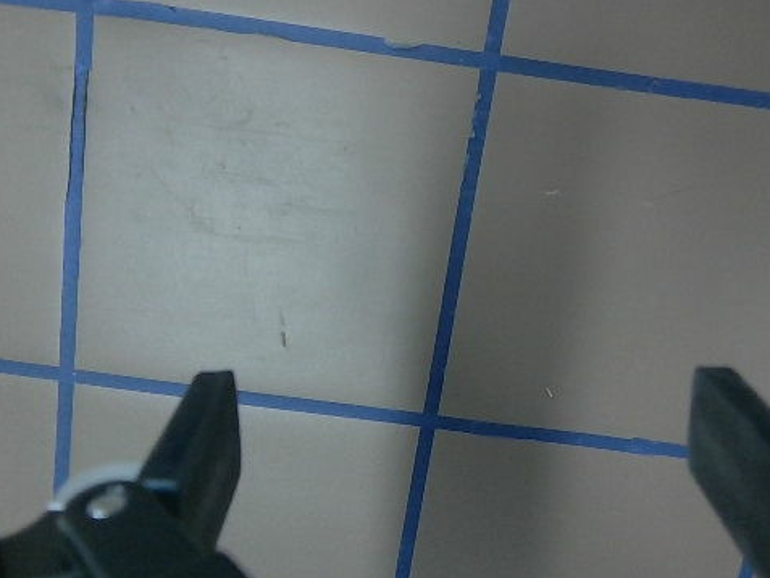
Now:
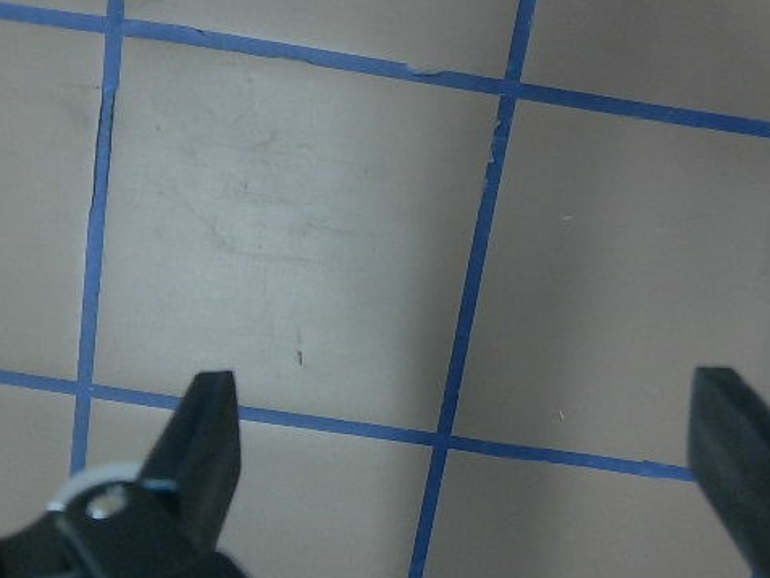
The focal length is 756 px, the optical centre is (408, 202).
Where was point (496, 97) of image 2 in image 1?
[476, 70]
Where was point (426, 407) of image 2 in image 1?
[413, 387]
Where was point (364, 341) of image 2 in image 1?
[347, 321]
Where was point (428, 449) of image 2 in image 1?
[415, 430]
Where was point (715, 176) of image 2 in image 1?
[702, 147]
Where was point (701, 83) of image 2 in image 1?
[686, 51]
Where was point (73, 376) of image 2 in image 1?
[55, 362]
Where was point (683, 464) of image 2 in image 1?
[674, 441]
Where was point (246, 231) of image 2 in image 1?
[225, 212]
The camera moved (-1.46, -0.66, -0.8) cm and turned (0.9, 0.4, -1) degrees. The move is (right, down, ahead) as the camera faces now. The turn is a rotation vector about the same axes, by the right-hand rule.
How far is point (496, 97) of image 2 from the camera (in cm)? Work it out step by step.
Match in image 1: (476, 70)
Lens distortion: small
Without the rotation = (476, 70) rotated by (-0.9, -0.4, 1) degrees = (473, 83)
Disparity in x = 473 - 496 = -23 px
Pixels from centre = 473 - 408 = 65 px
Depth = (focal length * move right - pixels from centre * move ahead) / disparity = (756 * (-1.46) - 65 * (-0.8)) / (-23) = (-1103.76 - (-52)) / (-23) = -1051.76 / (-23) = 45.7 cm
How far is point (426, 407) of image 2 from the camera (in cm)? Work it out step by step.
Match in image 1: (413, 387)
Lens distortion: small
Without the rotation = (413, 387) rotated by (-0.9, -0.4, 1) degrees = (404, 400)
Disparity in x = 404 - 426 = -22 px
Pixels from centre = 404 - 408 = -4 px
Depth = (focal length * move right - pixels from centre * move ahead) / disparity = (756 * (-1.46) - (-4) * (-0.8)) / (-22) = (-1103.76 - 3.2) / (-22) = -1106.96 / (-22) = 50.3 cm
